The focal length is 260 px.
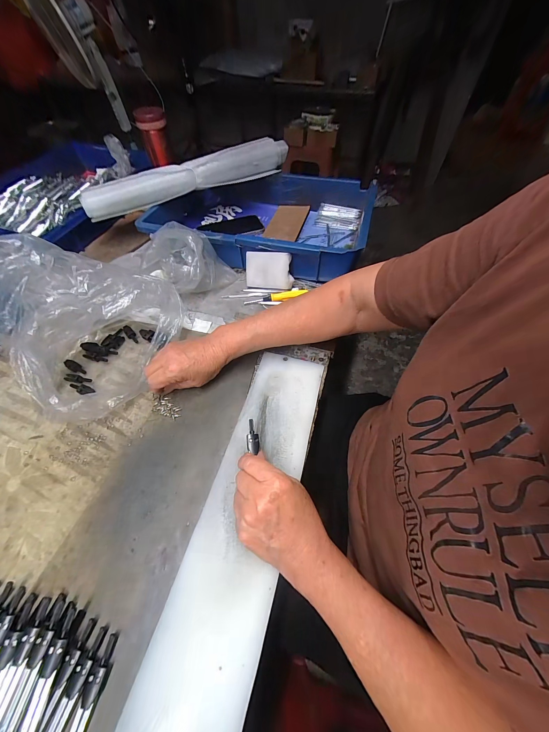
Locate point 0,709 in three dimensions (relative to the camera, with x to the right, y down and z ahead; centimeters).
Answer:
(-21.1, 26.4, 20.3)

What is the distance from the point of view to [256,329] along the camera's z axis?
34.9cm

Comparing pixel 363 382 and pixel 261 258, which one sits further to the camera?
pixel 363 382

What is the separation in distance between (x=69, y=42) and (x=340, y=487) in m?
1.908

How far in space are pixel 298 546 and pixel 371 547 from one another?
100 mm

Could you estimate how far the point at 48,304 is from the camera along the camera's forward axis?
0.348 meters

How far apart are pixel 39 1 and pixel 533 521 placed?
6.326 ft

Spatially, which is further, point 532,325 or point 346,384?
point 346,384

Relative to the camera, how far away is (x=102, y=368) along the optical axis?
1.315ft

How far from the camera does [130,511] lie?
0.963ft

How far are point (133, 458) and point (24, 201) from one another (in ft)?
1.891

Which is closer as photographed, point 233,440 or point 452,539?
point 452,539

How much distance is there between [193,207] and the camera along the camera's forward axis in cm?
60.9

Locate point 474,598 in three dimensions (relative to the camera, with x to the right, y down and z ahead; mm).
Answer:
(119, 139, 158)

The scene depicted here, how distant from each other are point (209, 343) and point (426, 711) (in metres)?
0.366

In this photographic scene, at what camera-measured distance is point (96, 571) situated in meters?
0.263

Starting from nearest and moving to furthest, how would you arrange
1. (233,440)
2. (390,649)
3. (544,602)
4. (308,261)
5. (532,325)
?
(544,602), (532,325), (390,649), (233,440), (308,261)

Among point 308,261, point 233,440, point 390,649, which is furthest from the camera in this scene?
point 308,261

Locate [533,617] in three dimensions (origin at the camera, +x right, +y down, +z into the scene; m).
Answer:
(0.130, 0.126, 0.132)

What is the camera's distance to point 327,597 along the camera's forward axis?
8.53 inches

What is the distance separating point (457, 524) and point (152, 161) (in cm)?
81.3

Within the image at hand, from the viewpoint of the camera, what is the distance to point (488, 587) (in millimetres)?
152

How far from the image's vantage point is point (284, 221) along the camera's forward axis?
608 mm
